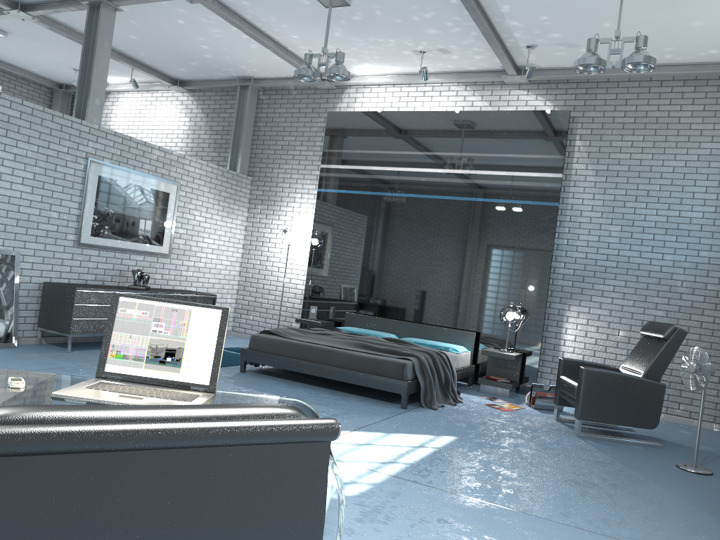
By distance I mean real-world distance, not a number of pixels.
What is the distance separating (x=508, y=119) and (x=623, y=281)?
2.44m

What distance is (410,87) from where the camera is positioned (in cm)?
869

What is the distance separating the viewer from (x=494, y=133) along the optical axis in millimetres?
7960

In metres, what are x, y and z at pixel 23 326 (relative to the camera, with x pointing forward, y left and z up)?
(6.57, 3.54, -0.60)

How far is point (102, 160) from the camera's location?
7.23m

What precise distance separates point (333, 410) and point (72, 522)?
481cm

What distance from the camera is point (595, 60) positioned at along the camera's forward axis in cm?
510

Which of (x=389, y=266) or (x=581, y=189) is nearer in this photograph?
(x=581, y=189)

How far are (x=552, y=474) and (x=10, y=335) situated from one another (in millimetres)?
5310

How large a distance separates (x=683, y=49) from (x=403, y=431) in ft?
16.6

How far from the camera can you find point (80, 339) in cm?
722

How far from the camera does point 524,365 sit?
7595mm

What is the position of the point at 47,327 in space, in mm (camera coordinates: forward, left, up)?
(6589, 3303, -606)

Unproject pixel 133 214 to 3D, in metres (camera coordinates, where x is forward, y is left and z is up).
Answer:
(7.70, 2.80, 0.69)

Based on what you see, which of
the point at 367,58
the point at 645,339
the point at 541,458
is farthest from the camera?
the point at 367,58

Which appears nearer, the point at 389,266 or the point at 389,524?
the point at 389,524

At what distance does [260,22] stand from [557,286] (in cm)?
478

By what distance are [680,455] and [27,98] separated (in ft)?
37.6

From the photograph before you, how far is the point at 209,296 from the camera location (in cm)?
831

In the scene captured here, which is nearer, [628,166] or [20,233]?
[20,233]

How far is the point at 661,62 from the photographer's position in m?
7.05

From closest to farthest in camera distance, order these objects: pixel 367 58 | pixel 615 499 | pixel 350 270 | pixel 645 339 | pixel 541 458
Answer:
pixel 615 499 → pixel 541 458 → pixel 645 339 → pixel 367 58 → pixel 350 270

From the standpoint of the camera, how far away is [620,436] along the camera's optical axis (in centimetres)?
578
